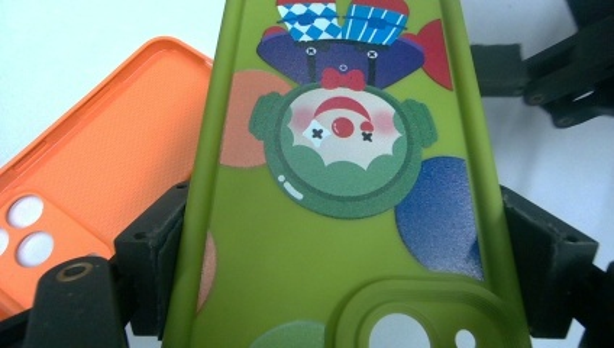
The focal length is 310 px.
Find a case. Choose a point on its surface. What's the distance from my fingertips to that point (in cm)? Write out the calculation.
Where the fingertips would meet: pixel (335, 192), depth: about 11.2 cm
Case: pixel (341, 239), depth: about 6.6 cm
Forward = object depth - fingertip depth = 6.6 - 11.2 = -4.6 cm
Right of the fingertips: about -0.3 cm
Down from the fingertips: about 0.7 cm
Total distance = sqrt(forward^2 + right^2 + down^2) = sqrt((-4.6)^2 + (-0.3)^2 + 0.7^2) = 4.7 cm
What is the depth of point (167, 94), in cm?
17.4
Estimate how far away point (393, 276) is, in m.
0.063
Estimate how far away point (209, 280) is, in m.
0.063
